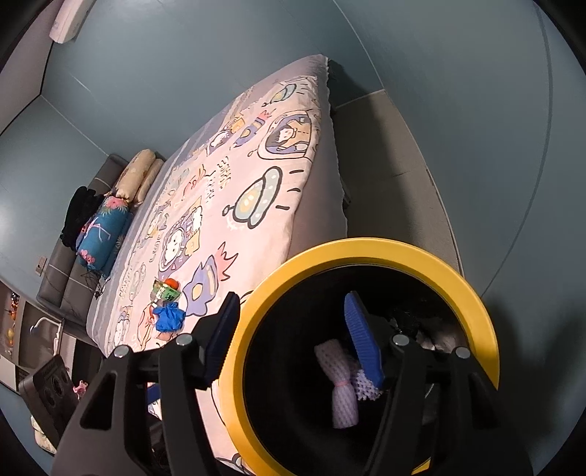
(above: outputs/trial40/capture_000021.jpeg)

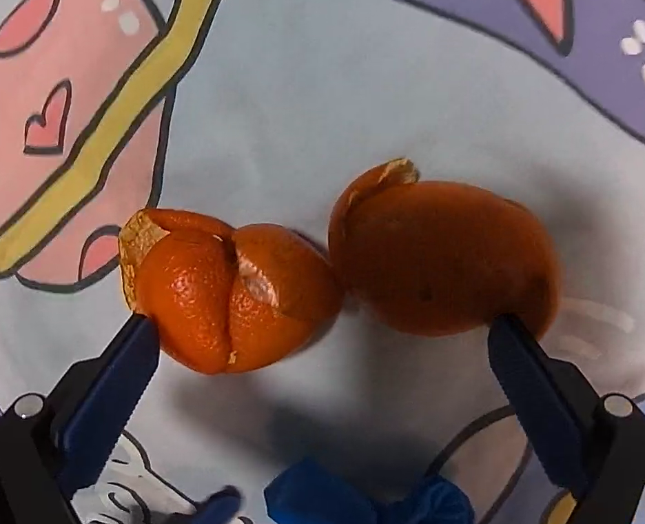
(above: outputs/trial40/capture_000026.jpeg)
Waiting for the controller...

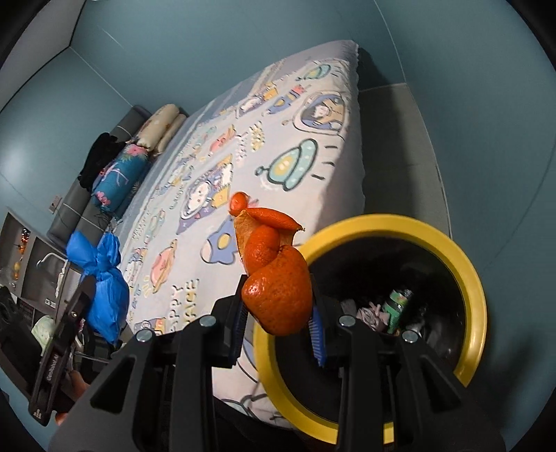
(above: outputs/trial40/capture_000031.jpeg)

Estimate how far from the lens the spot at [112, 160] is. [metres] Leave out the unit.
1.373
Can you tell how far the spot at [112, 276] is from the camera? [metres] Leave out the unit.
0.128
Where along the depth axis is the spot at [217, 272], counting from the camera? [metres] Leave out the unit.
0.451
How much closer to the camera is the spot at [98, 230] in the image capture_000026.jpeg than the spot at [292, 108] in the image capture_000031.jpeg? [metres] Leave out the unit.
0.501
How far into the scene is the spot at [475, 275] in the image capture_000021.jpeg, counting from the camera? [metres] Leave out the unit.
0.417
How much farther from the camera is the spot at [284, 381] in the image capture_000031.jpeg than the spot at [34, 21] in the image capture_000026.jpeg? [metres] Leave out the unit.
0.064
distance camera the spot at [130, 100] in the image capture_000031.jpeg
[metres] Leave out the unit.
1.831
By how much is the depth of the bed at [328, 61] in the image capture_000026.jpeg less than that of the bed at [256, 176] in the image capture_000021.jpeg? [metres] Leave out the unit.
0.408
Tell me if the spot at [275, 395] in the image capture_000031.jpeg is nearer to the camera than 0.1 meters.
no
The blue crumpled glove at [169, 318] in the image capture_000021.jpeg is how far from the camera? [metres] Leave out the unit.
0.417
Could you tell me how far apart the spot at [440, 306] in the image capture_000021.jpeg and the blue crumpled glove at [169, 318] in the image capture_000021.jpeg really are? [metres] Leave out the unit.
0.488
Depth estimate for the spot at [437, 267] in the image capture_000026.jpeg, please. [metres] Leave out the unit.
0.099
